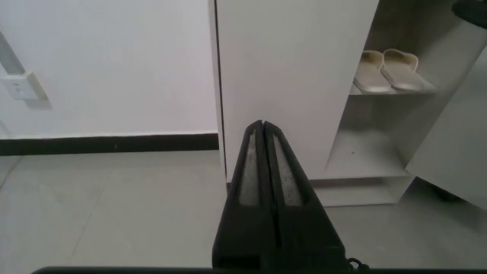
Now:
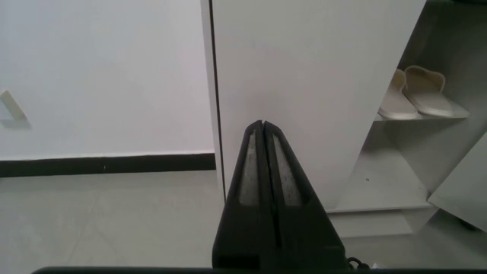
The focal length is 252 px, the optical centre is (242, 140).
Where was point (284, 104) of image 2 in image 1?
[274, 73]
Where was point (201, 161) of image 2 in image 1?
[205, 141]
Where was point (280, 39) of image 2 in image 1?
[269, 16]
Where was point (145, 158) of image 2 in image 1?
[153, 137]
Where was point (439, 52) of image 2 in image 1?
[414, 37]
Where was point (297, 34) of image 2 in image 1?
[283, 13]
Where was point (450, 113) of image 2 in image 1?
[420, 88]
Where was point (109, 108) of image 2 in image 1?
[121, 89]
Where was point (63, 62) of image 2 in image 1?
[83, 46]
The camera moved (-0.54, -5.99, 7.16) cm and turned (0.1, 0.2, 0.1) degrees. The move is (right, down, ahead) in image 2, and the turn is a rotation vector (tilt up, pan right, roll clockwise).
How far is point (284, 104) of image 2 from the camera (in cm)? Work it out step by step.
Match in image 1: (274, 73)
Lens distortion: small
Corrected for the turn = (274, 73) rotated by (-0.1, -0.2, -0.1) degrees = (273, 73)
Shift in y = 73 − 104 = -31 px
Pixels from centre = 73 − 140 = -67 px
Depth = (focal length × move down − pixels from centre × move ahead) ÷ shift = (252 × (-5.99) − (-67) × 7.16) ÷ (-31) = (-1509.48 − (-479.72)) ÷ (-31) = -1029.76 ÷ (-31) = 33.2 cm
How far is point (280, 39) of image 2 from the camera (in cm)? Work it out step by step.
Match in image 1: (269, 16)
Lens distortion: small
Corrected for the turn = (269, 16) rotated by (-0.1, -0.2, -0.1) degrees = (268, 17)
Shift in y = 17 − 39 = -22 px
Pixels from centre = 17 − 140 = -123 px
Depth = (focal length × move down − pixels from centre × move ahead) ÷ shift = (252 × (-5.99) − (-123) × 7.16) ÷ (-22) = (-1509.48 − (-880.68)) ÷ (-22) = -628.8 ÷ (-22) = 28.6 cm
